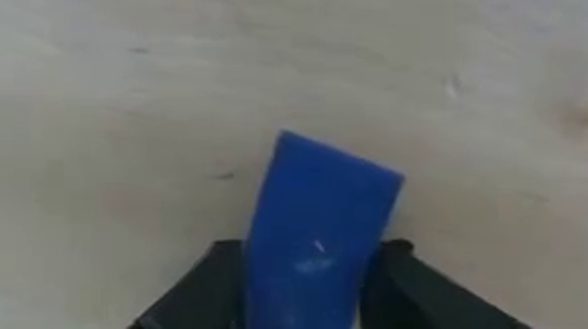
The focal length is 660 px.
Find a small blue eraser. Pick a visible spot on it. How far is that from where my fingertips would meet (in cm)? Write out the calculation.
Where the fingertips would meet: at (319, 275), depth ≈ 10.9 cm
Small blue eraser: at (328, 195), depth ≈ 8.8 cm
Ahead = object depth - fingertip depth = 8.8 - 10.9 = -2.1 cm
Right of the fingertips ≈ -0.1 cm
Down from the fingertips ≈ -1.4 cm
Straight-line distance = √(ahead² + right² + down²) = √((-2.1)² + (-0.1)² + (-1.4)²) = 2.5 cm
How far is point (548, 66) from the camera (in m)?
0.08
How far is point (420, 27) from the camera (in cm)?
8.5
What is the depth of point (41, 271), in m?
0.10
